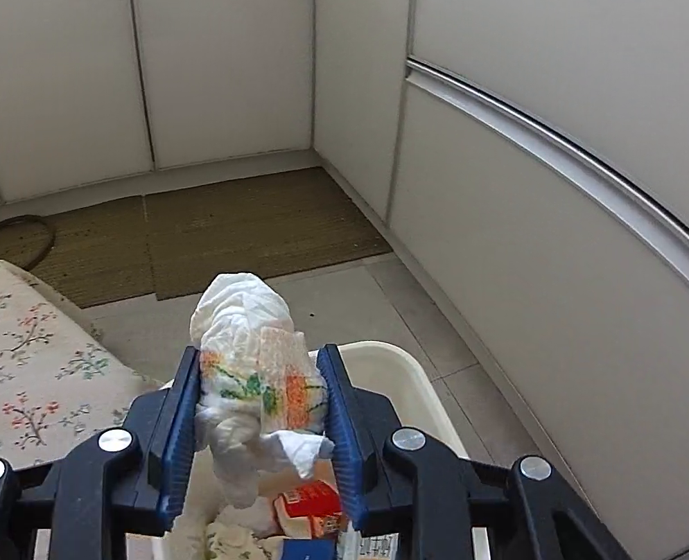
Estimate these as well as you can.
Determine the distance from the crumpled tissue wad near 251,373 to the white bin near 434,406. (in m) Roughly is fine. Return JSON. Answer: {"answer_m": 0.26}
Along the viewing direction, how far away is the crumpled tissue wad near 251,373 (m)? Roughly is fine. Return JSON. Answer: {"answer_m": 0.10}
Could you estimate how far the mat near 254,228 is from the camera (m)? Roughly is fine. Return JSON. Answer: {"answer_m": 0.91}
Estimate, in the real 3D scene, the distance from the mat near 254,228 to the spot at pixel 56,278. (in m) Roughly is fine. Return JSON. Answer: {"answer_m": 0.44}
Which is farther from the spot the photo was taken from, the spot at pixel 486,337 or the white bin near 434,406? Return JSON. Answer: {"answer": "spot at pixel 486,337"}
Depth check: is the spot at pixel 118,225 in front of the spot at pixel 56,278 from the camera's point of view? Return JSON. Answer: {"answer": false}
